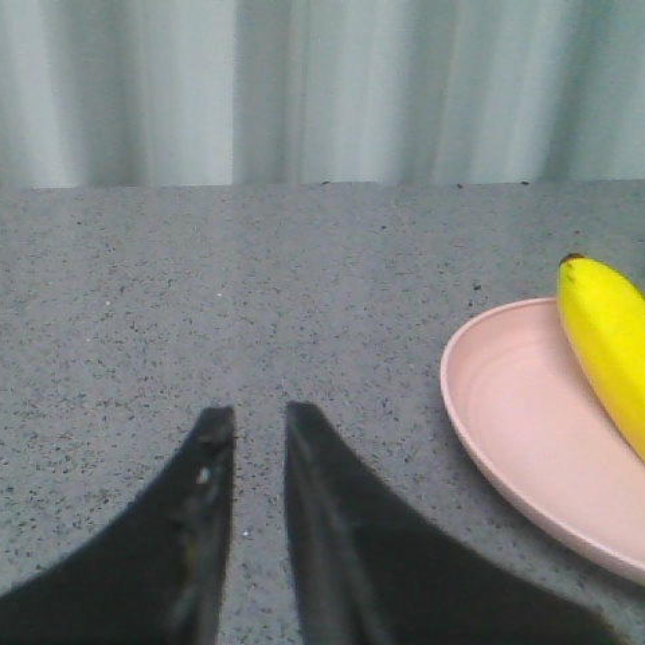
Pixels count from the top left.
How big is the gap between the gripper tips and the plate near (518, 418)? A rough figure will do.
25 centimeters

The banana near (630, 360) — how far ahead of the fingertips along the approach axis? A rough figure will do.
18 centimeters

Which way, and how far, should the hand shift sideways to be centered on the banana near (630, 360)? A rough figure will do.
right by 18 centimeters

